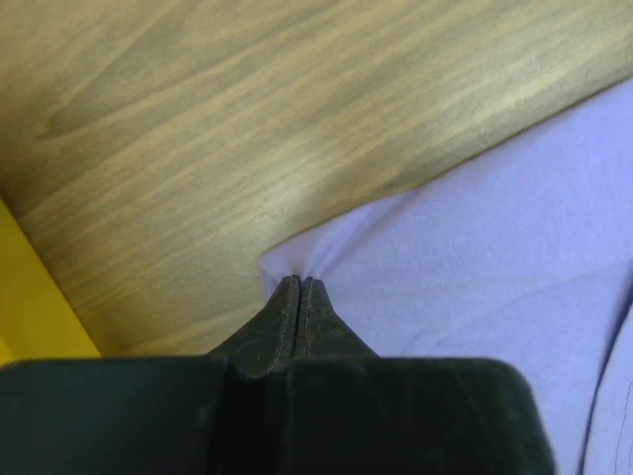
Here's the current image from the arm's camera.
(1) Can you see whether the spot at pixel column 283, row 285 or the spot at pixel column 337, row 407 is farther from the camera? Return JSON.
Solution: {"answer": "spot at pixel column 283, row 285"}
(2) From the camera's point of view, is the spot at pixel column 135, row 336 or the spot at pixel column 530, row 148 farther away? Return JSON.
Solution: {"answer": "spot at pixel column 135, row 336"}
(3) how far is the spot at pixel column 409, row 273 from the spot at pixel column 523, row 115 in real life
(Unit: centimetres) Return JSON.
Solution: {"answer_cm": 7.9}
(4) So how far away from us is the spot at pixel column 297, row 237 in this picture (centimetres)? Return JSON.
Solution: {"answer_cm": 17.3}
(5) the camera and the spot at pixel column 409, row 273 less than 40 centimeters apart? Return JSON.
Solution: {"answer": true}
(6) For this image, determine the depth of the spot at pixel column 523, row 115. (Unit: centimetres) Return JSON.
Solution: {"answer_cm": 15.6}
